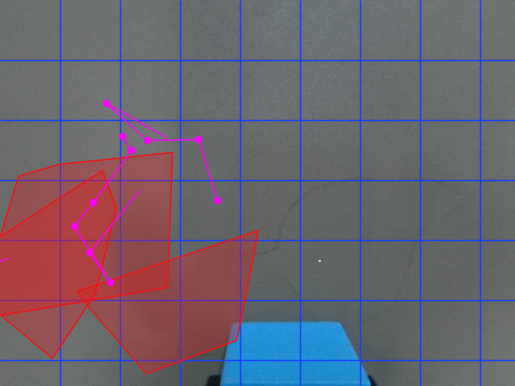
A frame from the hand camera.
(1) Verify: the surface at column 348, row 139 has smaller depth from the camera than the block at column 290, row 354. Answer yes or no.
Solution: no
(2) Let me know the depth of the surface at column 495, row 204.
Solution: 173 millimeters
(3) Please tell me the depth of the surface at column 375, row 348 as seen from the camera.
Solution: 178 millimeters
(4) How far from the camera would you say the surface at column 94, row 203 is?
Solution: 173 millimeters
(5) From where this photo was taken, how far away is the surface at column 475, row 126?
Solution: 170 millimeters
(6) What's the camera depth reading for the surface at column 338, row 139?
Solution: 171 millimeters
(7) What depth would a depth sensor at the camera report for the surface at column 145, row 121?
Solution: 170 millimeters
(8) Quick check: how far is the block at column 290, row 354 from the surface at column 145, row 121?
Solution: 117 millimeters
